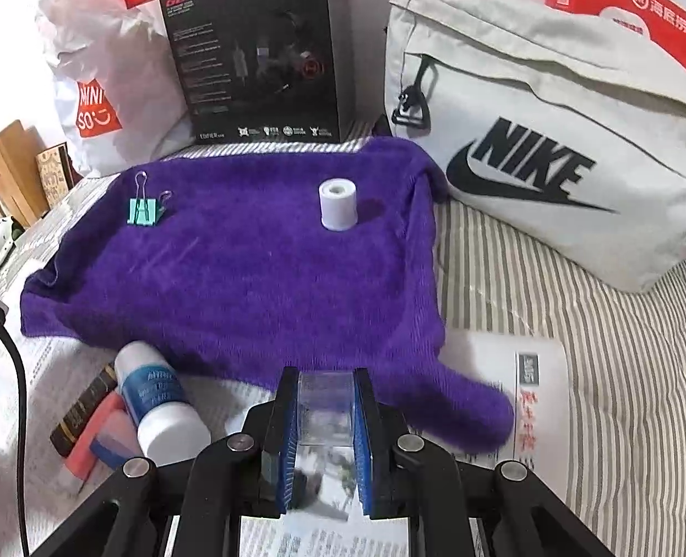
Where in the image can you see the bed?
(621, 357)

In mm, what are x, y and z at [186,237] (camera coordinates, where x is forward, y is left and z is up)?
(281, 140, 38)

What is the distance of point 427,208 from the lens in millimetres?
237

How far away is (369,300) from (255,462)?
158 millimetres

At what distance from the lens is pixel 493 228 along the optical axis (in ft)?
0.898

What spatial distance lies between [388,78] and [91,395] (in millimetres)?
356

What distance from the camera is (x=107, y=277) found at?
0.836 feet

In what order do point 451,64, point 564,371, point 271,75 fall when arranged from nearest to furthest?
1. point 564,371
2. point 451,64
3. point 271,75

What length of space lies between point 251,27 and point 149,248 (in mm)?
265

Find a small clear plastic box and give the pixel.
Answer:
(324,406)

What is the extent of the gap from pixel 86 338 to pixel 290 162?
0.770ft

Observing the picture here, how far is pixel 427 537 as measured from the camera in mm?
47

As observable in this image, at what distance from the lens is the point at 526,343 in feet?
0.611

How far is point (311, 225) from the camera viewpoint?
0.278m

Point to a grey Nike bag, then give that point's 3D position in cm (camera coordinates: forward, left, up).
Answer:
(566,136), at (18.9, -16.1, 10.2)

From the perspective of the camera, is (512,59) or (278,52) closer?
(512,59)

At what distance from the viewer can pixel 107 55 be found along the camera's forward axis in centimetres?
25.9

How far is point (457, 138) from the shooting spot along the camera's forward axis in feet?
0.817

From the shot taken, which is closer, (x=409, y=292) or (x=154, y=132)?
(x=409, y=292)

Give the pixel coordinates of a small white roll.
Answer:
[338,203]

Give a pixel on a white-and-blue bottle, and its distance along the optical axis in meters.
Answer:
(153, 396), 0.141 meters

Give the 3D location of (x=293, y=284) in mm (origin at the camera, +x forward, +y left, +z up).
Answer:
(235, 35, -4)
